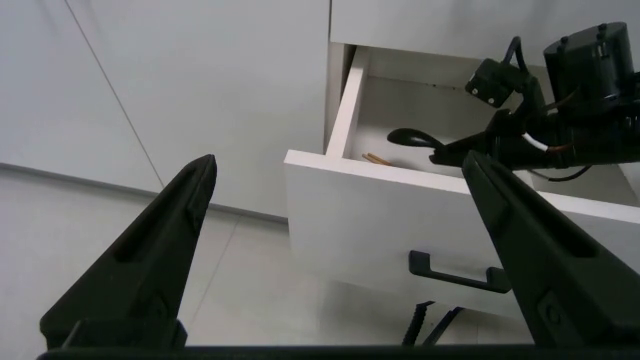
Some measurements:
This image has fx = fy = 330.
The distance from the camera to the surface at (x=500, y=49) exceeds that to the surface at (x=501, y=72) by 7.6cm.
The depth of the surface at (x=353, y=94) is 39.0cm.
distance from the surface at (x=501, y=72) to the surface at (x=482, y=283) is roughly 20.4cm
